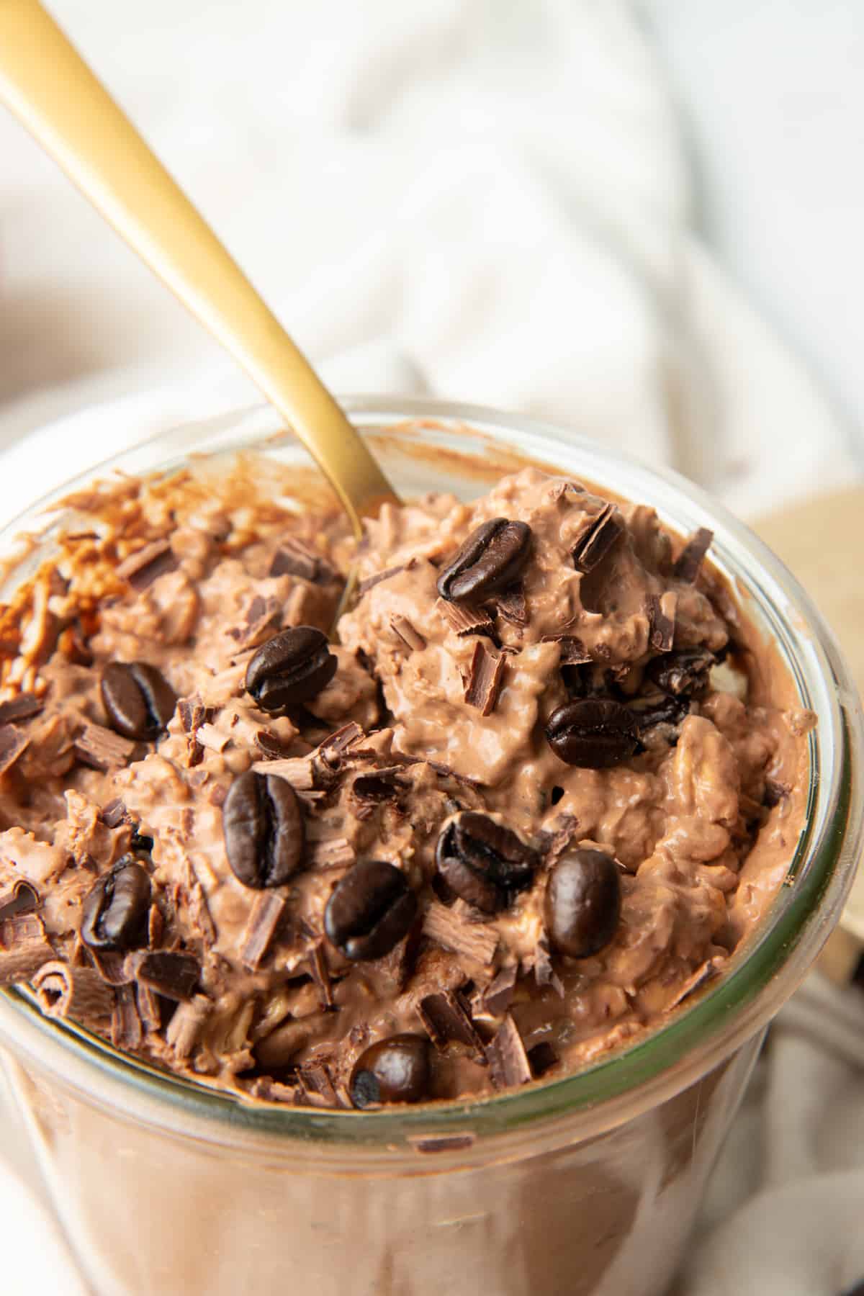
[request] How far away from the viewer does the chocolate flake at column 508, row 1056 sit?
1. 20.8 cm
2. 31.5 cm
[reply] 1
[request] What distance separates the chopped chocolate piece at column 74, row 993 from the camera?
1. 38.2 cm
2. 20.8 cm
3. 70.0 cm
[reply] 2
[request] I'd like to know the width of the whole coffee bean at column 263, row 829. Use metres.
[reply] 0.008 m
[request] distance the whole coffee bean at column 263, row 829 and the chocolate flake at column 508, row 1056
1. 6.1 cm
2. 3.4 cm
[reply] 2
